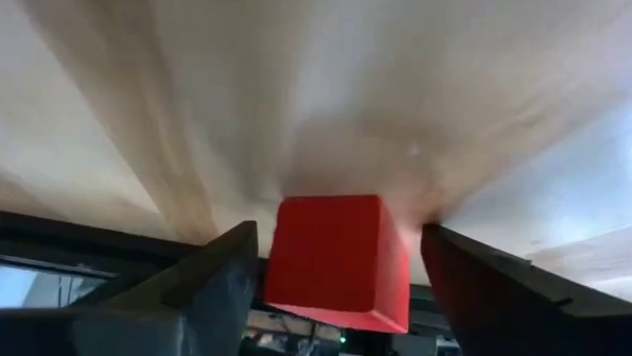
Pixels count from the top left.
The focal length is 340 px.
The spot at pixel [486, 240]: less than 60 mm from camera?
nope
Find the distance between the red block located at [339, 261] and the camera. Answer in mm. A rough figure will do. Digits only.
88
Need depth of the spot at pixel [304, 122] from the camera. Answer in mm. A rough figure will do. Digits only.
70
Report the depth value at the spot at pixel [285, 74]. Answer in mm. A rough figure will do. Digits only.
58
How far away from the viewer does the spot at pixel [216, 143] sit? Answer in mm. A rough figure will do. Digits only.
83
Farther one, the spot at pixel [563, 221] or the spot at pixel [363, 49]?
spot at pixel [563, 221]
